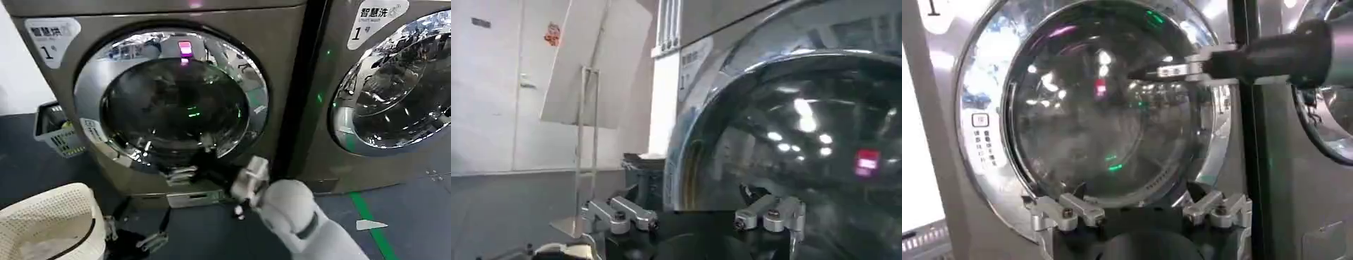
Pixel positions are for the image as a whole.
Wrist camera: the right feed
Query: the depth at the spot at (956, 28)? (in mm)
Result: 440
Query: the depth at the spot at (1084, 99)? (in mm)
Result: 486
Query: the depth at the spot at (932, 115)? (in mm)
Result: 474
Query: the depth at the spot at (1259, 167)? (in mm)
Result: 561
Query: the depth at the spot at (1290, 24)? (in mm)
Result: 543
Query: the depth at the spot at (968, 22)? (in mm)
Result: 441
